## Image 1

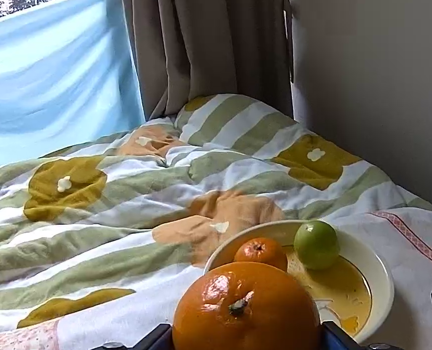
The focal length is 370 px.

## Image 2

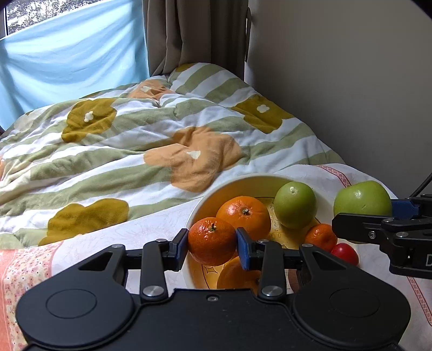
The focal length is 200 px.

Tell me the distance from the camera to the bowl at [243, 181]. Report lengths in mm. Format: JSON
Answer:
{"result_mm": 246}
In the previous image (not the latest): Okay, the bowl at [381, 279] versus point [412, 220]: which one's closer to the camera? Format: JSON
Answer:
{"result": "bowl at [381, 279]"}
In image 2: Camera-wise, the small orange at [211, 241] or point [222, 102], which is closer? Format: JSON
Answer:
{"result": "small orange at [211, 241]"}
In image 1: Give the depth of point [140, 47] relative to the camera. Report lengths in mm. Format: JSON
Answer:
{"result_mm": 1278}
